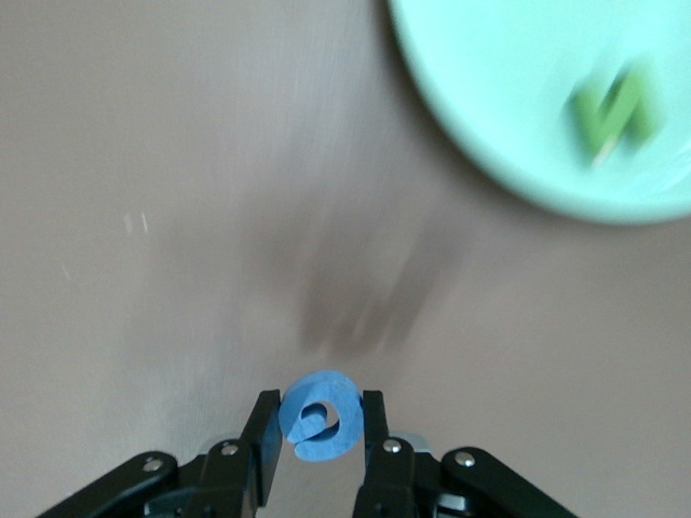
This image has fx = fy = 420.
Approaching the green letter seen at (613, 111) to sweep it over to the small blue letter seen at (316, 417): come at it from the right or left, in camera terms? Format: JSON
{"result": "right"}
If the items were listed from top to bottom as they appear in the image, would the green letter seen at (613, 111) come after the small blue letter seen at (316, 417)? Format: JSON
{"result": "no"}
An arrow in the image starts at the green letter seen at (613, 111) and ends at the small blue letter seen at (316, 417). Ignoring vertical movement, which way does it point, right or left? Format: JSON
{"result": "left"}
